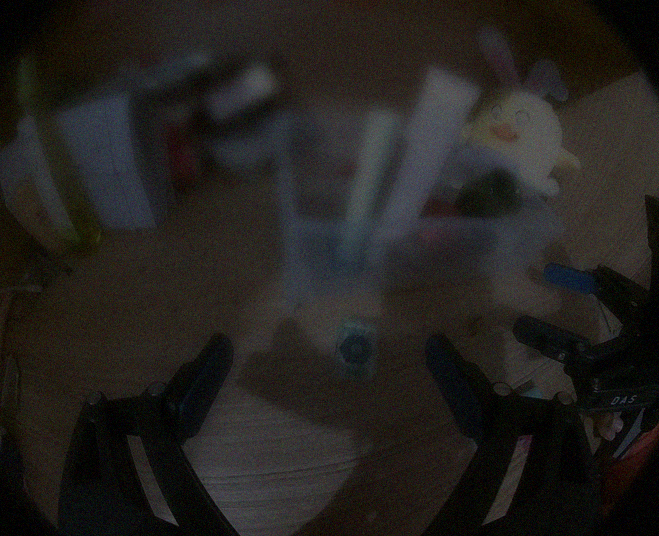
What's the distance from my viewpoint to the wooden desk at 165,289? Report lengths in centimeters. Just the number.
16.5

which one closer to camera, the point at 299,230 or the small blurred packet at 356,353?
point at 299,230

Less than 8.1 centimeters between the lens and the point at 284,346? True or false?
false

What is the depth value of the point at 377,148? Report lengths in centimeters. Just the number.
11.3

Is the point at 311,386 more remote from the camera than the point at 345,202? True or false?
false

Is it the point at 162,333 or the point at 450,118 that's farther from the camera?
point at 162,333

